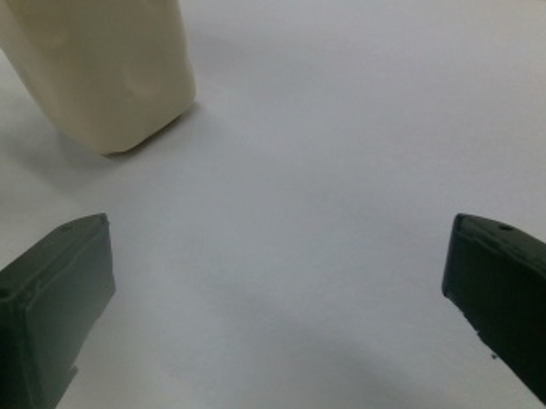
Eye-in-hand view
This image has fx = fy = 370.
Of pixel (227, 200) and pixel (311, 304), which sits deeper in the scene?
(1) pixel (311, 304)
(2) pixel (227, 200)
(2)
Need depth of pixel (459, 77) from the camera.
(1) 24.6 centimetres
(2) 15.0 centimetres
(1)
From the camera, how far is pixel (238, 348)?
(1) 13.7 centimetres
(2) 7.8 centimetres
(1)
